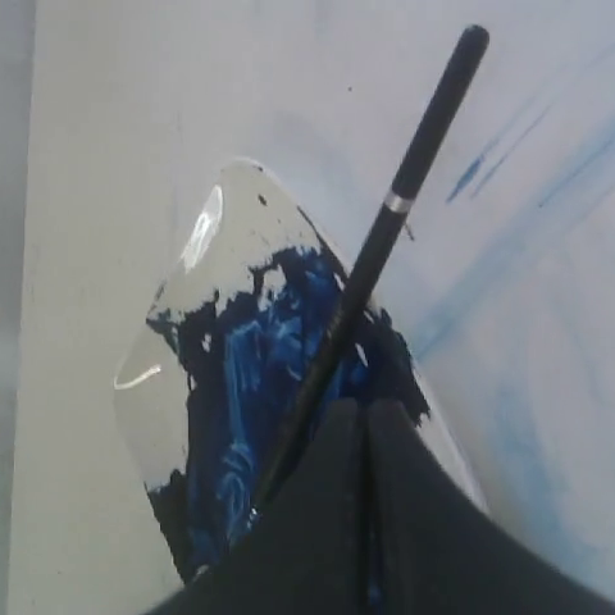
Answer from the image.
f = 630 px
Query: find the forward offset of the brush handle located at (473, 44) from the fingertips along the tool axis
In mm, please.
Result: 135
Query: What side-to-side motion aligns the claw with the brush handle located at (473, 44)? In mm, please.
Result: right 42
